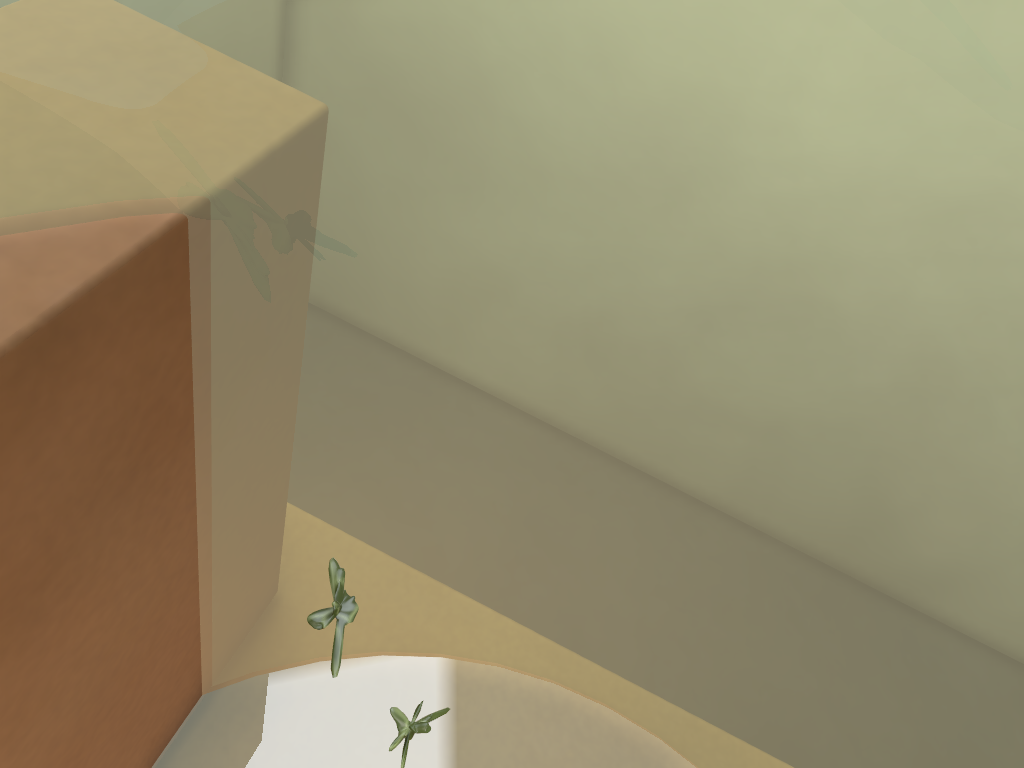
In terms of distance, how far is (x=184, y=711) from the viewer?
1.171ft

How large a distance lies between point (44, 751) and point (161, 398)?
0.122 metres

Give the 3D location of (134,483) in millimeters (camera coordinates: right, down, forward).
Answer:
(-98, 26, 201)

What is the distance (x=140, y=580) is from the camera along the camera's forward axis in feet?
0.771

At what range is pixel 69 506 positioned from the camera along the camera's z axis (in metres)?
0.176

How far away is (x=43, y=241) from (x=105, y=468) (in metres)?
0.059

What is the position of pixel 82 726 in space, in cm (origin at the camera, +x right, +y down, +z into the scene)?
(-13.7, 10.9, 24.7)

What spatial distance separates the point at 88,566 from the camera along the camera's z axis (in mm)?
199

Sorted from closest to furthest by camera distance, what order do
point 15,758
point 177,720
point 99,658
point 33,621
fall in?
point 33,621 → point 15,758 → point 99,658 → point 177,720

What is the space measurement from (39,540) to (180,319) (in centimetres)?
5.8

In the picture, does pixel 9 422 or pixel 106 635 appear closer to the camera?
pixel 9 422

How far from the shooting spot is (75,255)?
0.149 metres

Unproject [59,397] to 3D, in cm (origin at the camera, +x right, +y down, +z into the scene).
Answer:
(-8.9, 0.3, 15.3)

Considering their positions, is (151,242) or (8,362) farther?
(151,242)

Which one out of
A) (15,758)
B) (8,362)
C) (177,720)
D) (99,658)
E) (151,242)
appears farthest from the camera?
(177,720)

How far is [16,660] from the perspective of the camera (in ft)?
0.612

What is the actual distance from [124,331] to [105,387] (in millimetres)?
14

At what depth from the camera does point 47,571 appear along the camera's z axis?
180mm

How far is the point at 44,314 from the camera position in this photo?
0.139 metres

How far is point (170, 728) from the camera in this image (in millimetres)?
348

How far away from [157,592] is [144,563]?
2.7 centimetres

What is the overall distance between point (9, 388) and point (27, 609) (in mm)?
71

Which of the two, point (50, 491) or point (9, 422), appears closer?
point (9, 422)
